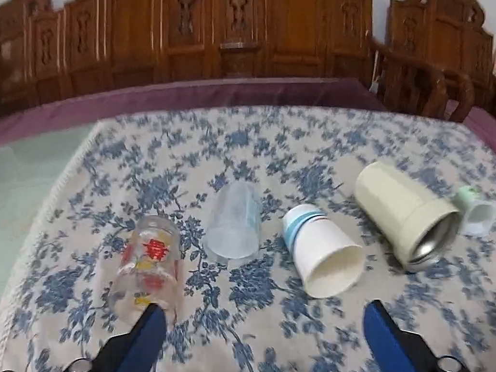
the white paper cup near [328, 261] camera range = 0.284 metres
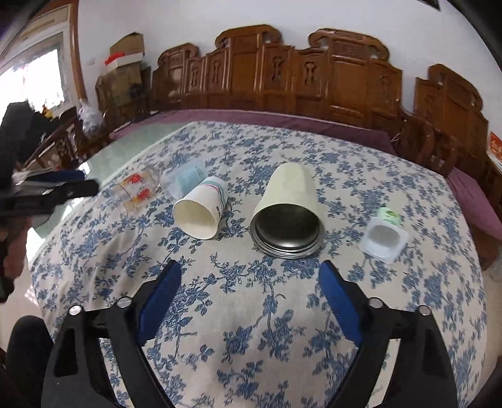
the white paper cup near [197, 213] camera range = 0.264 metres
